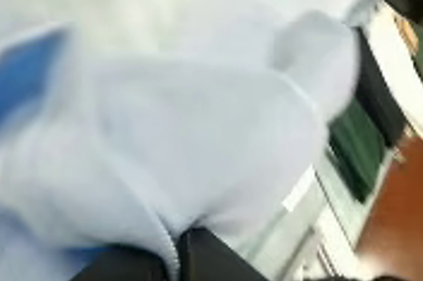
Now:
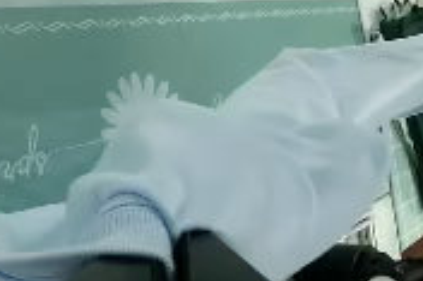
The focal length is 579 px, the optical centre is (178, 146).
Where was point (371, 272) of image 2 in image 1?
out of view
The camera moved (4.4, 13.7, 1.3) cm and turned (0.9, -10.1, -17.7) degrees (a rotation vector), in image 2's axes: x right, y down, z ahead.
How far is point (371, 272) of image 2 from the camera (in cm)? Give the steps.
Match in image 1: out of view, so can't triangulate
Depth by eye: about 65.4 cm
